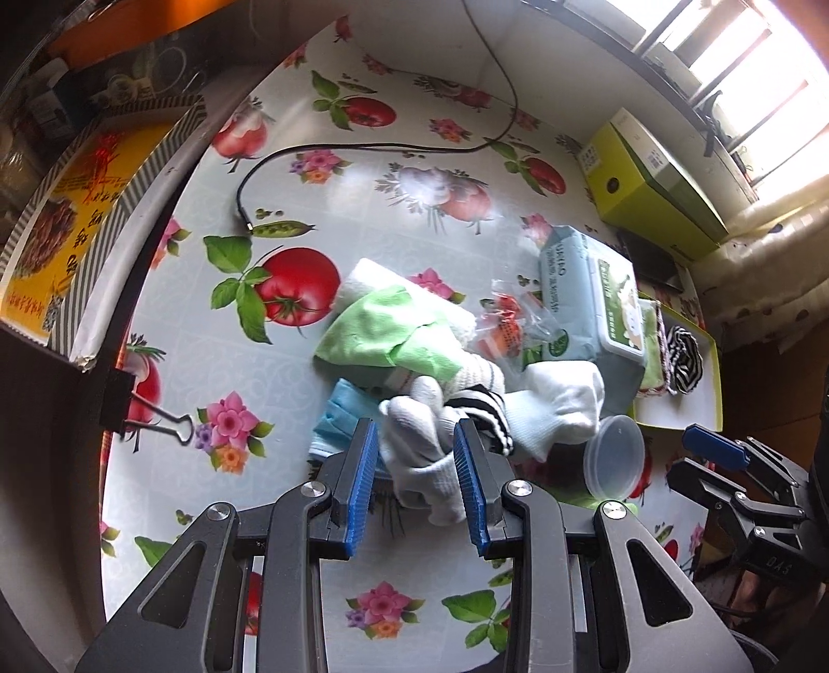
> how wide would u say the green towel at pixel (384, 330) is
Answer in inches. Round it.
Approximately 3 inches.
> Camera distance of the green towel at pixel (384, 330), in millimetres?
Looks like 190 millimetres.
